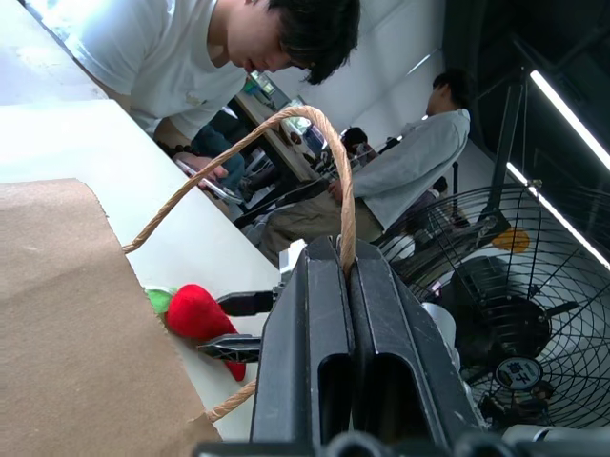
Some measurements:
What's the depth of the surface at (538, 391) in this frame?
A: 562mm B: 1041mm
A
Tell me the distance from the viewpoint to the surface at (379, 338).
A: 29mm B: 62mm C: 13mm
B
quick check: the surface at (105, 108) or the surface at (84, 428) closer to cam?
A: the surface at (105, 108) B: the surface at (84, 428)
B
